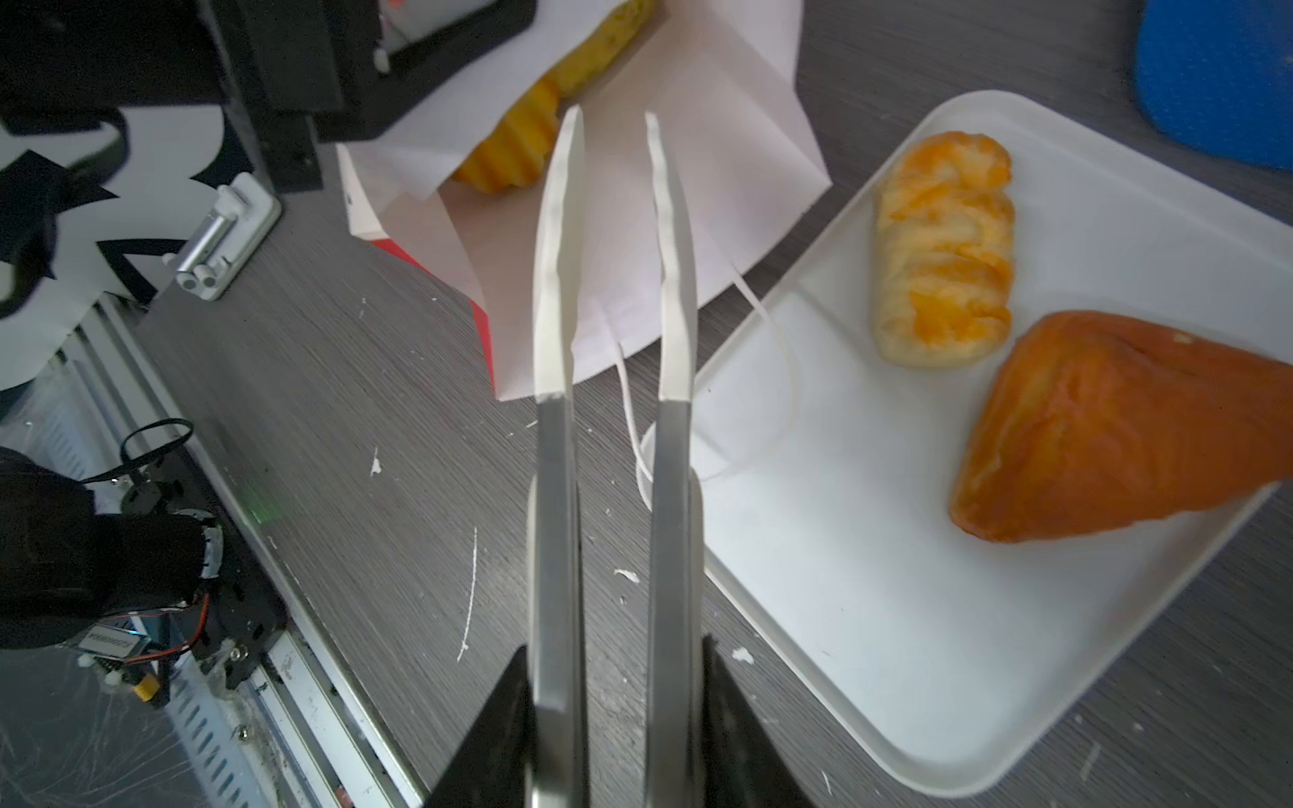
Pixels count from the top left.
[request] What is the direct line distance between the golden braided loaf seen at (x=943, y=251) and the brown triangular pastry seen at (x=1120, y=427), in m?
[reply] 0.100m
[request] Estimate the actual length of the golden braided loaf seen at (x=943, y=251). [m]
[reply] 0.113m
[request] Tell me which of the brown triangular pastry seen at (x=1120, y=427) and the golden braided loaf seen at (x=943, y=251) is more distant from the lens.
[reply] The golden braided loaf
